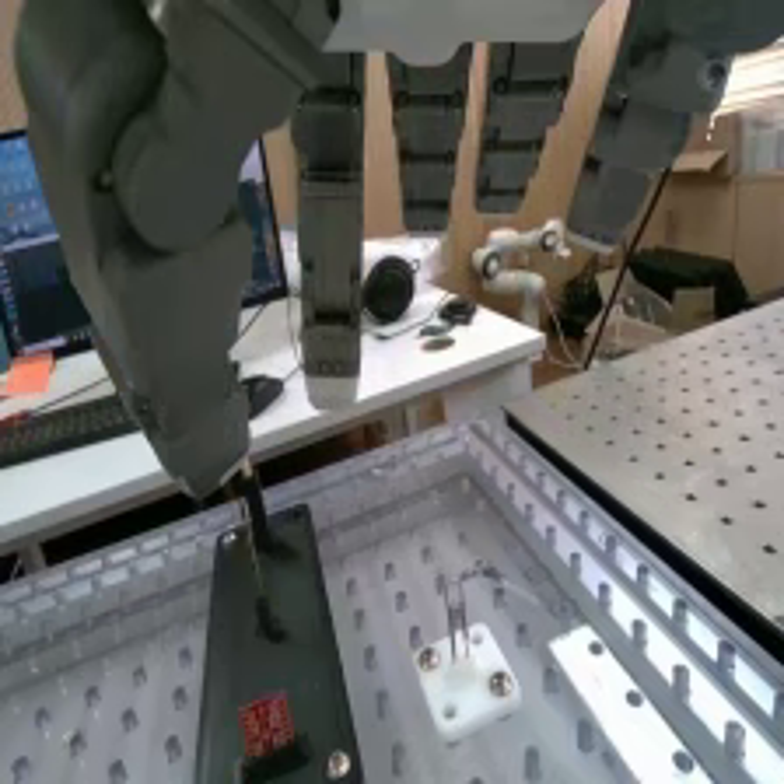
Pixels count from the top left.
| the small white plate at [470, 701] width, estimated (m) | 0.039 |
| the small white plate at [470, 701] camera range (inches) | 8.2 |
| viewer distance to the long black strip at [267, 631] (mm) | 264 |
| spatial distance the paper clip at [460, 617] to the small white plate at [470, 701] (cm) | 4.9 |
